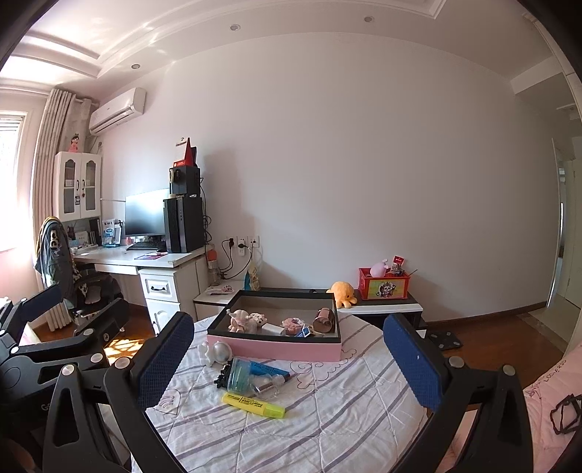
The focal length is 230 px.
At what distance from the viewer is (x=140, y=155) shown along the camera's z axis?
5.590ft

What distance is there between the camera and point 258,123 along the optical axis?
1.562m

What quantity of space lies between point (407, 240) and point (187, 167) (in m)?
1.649

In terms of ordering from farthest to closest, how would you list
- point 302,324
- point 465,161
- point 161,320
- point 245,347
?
point 465,161 > point 161,320 > point 302,324 > point 245,347

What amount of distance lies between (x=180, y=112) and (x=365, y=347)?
211.5 cm

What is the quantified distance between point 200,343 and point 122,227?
2.015 m

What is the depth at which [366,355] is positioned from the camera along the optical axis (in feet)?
1.342

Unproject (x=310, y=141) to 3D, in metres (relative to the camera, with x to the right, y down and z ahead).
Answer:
(0.139, -0.690, 1.538)

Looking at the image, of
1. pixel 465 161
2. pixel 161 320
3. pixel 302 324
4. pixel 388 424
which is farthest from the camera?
pixel 465 161

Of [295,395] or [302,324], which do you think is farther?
[302,324]

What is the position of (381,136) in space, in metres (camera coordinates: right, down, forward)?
(0.669, -0.746, 1.474)

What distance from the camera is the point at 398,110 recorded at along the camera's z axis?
1427 millimetres

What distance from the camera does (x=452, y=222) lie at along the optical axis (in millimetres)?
1467

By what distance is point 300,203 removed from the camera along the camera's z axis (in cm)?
159.5

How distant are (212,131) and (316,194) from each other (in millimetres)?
973

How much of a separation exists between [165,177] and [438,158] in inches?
88.20

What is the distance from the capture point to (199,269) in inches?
57.54

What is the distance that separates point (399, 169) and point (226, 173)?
4.245 feet

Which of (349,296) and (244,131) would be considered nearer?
(349,296)

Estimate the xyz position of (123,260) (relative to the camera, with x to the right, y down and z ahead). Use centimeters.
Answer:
(-112.9, 14.3, 122.3)

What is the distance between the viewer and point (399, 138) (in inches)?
57.40

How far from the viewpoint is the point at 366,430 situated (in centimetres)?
22.1
